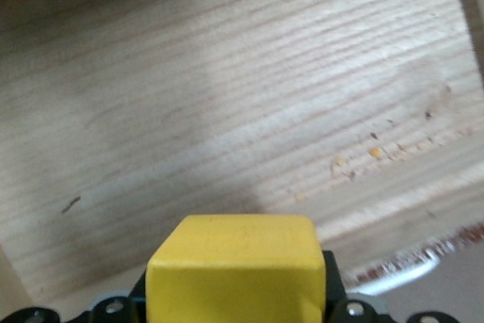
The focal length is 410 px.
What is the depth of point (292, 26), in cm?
22.5
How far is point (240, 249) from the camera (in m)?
0.121
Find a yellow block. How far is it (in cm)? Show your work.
Position in the image: (236, 280)
Edge pixels: (147, 295), (324, 295)
Apparent size = 324 - 147 = 177 px
Physical size ≈ 4.9 cm
Distance from the camera = focal length * physical size / apparent size = 410 * 4.9 / 177 = 11.4 cm
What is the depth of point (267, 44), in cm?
22.5
